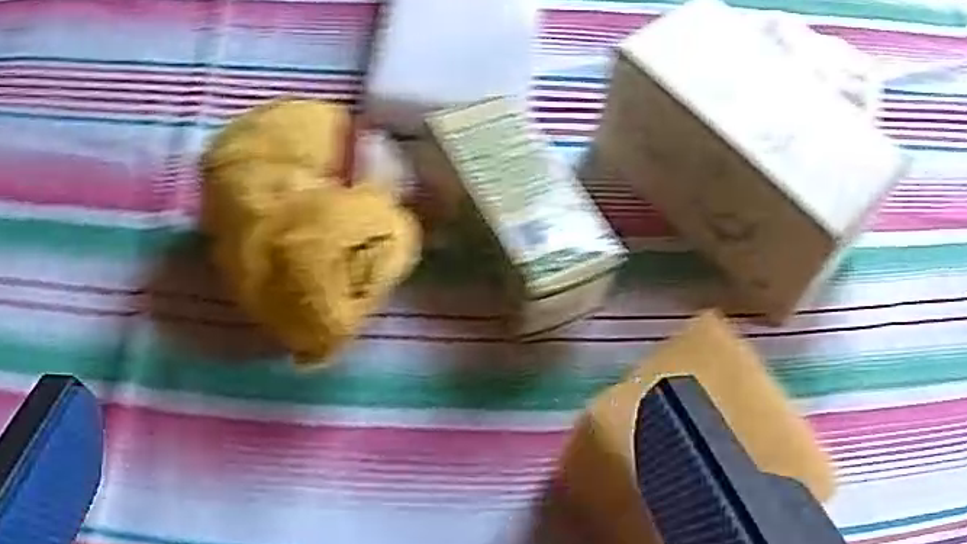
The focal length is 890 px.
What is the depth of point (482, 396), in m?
0.254
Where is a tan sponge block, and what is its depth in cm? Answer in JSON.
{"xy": [599, 488], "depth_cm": 21.6}
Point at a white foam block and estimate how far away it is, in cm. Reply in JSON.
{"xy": [461, 3], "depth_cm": 33.9}
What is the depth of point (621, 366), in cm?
26.1
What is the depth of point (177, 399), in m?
0.250
